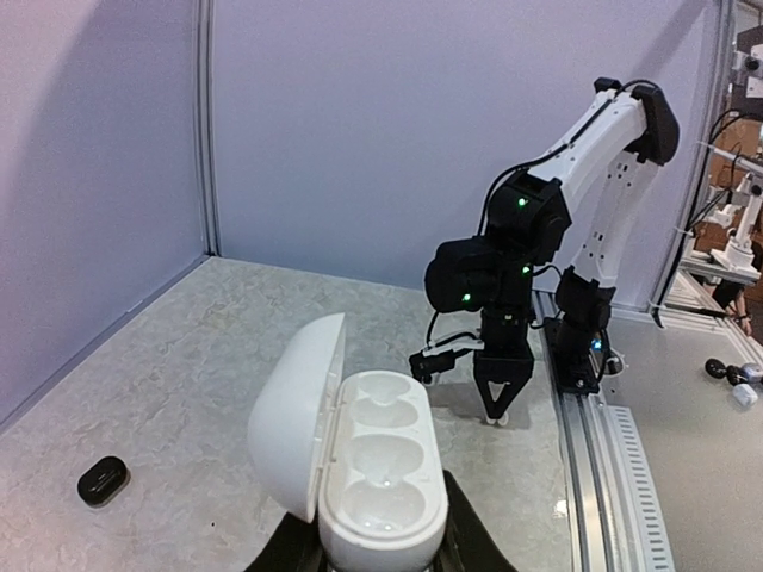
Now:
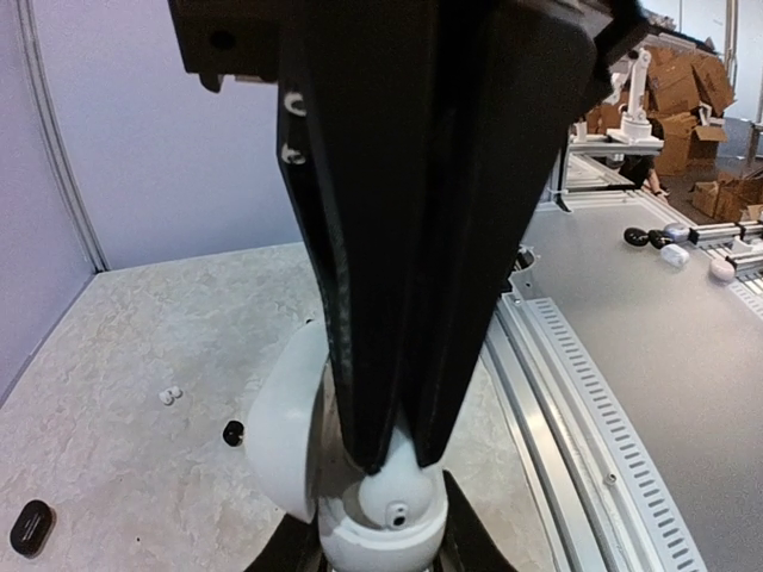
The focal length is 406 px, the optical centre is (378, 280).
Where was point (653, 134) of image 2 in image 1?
[753, 264]
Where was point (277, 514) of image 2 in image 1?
hidden
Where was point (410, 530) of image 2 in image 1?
moved
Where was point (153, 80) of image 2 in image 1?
[318, 97]
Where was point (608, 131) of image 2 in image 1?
[712, 251]
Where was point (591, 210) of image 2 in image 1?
[682, 331]
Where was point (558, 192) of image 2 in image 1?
[657, 306]
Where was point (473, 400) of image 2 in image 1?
[545, 484]
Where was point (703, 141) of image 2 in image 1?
out of view
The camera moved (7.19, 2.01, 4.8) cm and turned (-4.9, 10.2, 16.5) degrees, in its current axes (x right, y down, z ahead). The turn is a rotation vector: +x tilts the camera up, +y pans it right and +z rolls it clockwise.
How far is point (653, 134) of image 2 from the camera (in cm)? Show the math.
Same point in image 1: (753, 264)
Lens distortion: too large to triangulate
Estimated depth ≈ 112.8 cm
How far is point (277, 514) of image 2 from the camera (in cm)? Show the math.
Same point in image 1: hidden, so can't triangulate
Estimated depth ≈ 31.0 cm
